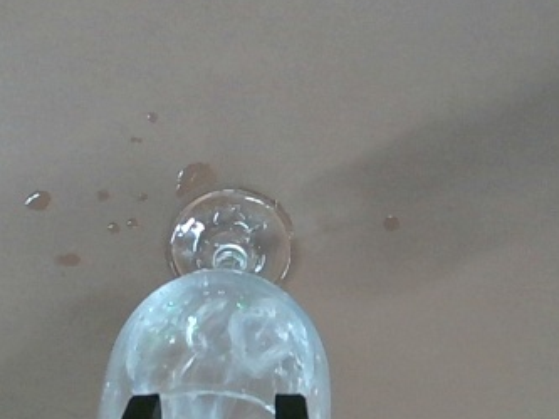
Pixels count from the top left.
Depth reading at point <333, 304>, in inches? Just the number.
14.8
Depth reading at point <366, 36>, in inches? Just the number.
13.2
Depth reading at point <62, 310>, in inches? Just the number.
14.7
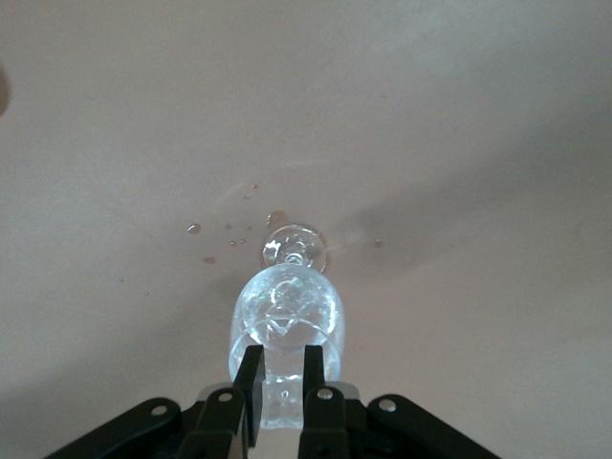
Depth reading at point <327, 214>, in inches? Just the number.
15.3
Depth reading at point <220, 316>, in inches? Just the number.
16.5
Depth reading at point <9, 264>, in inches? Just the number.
16.0
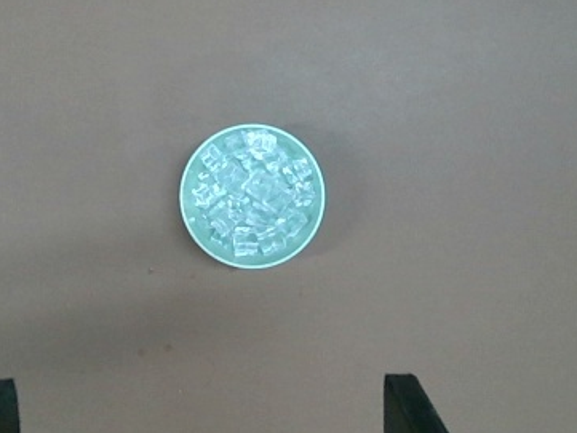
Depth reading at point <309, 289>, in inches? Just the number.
25.1
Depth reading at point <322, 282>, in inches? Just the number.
25.1
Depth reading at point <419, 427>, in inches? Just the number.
5.0
